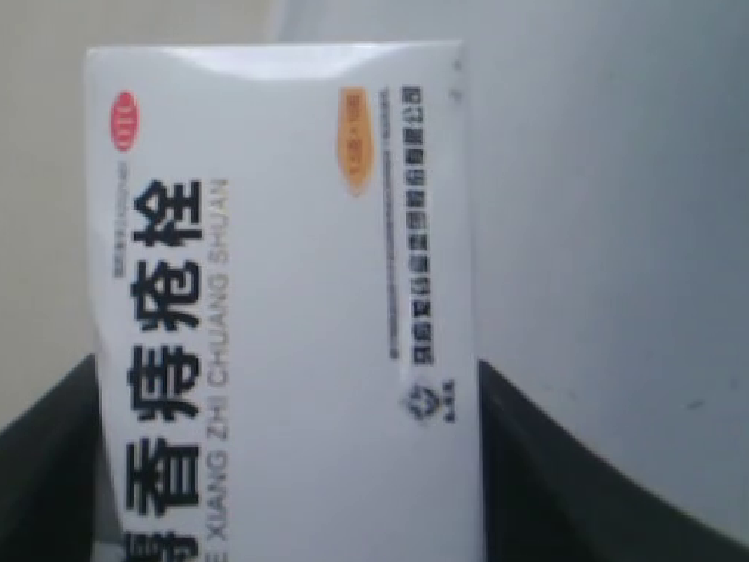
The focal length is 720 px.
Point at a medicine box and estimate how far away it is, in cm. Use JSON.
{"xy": [284, 339], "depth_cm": 9.3}
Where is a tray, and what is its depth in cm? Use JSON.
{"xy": [616, 190], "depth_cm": 21.2}
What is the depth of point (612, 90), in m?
0.21
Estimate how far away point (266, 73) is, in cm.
9.7
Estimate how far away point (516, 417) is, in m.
0.09
